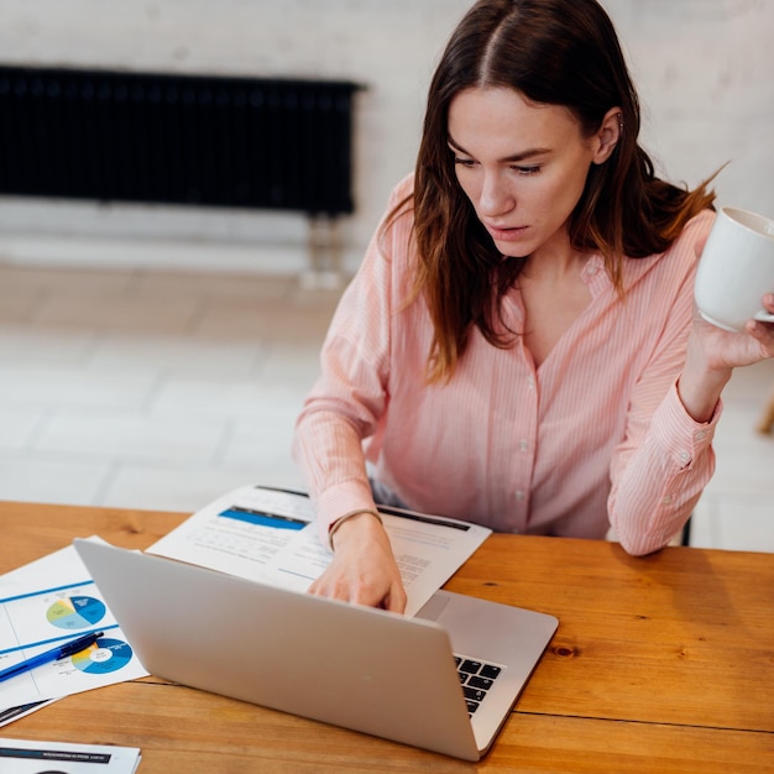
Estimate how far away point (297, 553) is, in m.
1.205
